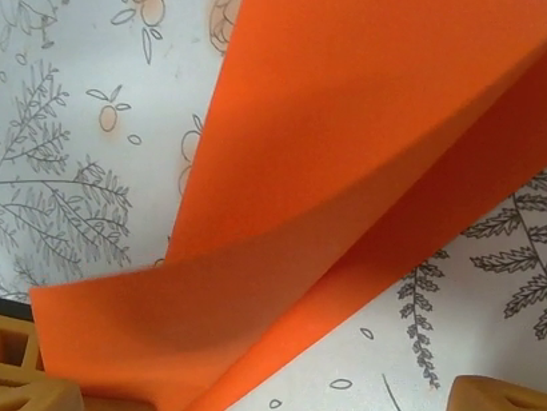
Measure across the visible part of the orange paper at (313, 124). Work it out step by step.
Physical size ≈ 6.9 cm
Edge pixels: (237, 25), (418, 261)
Apparent size = √((418 − 237)² + (261 − 25)²) = 297 px
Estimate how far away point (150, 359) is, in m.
0.116
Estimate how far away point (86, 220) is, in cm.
17.8
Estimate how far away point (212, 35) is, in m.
0.135
